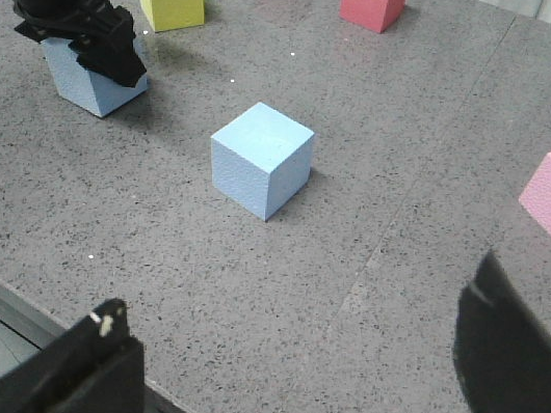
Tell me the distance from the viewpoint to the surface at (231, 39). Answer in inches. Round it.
Roughly 23 in from the viewpoint.
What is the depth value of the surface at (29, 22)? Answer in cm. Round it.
Around 42 cm.
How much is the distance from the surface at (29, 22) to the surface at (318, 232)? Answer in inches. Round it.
approx 11 in
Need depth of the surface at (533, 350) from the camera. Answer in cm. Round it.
Approximately 9 cm.
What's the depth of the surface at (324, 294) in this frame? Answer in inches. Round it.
It's about 15 in away.
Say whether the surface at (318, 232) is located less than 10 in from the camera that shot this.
nope
